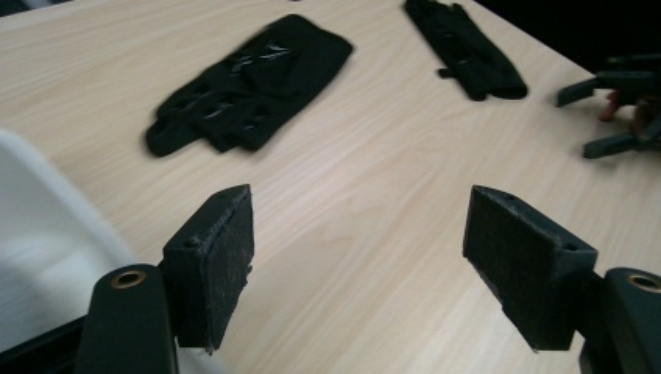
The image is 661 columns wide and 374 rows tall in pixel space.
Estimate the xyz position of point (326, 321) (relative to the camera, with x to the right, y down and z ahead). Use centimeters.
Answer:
(-0.3, 8.9, 22.4)

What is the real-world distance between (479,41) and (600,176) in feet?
0.69

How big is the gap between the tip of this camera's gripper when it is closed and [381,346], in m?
0.15

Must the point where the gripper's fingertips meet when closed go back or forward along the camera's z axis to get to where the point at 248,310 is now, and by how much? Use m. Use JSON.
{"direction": "forward", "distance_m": 0.103}

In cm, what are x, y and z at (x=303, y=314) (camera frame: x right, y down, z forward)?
(-1.8, 8.4, 22.3)

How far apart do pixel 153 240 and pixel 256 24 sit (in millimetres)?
266

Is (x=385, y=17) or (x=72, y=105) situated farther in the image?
(x=385, y=17)

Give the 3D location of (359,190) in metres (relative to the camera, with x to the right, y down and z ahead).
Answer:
(0.024, 0.003, 0.284)

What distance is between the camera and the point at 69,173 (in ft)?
0.78

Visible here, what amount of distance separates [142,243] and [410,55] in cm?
34.8

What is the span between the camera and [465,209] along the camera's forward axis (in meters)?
0.30

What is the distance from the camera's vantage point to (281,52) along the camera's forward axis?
33.6 cm

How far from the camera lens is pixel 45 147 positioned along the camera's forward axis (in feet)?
0.80

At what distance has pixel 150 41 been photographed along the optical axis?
12.78 inches

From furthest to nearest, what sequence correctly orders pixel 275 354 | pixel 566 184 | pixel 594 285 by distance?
pixel 566 184 → pixel 275 354 → pixel 594 285

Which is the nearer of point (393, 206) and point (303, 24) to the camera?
point (393, 206)

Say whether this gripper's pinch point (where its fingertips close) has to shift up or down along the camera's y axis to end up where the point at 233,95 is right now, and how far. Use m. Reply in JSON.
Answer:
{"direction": "up", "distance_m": 0.086}

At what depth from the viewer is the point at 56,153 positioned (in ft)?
0.80

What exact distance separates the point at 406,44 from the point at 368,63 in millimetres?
72

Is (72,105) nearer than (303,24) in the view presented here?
Yes

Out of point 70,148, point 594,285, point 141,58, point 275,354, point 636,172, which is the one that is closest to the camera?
point 594,285

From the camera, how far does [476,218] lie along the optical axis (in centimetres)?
9.6

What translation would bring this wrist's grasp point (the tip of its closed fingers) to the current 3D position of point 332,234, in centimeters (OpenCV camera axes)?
(-0.8, 2.8, 14.4)

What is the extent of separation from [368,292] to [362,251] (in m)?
0.03

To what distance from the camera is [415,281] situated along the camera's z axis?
252 millimetres

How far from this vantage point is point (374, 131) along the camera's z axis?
12.77 inches

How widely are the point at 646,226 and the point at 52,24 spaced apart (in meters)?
0.60
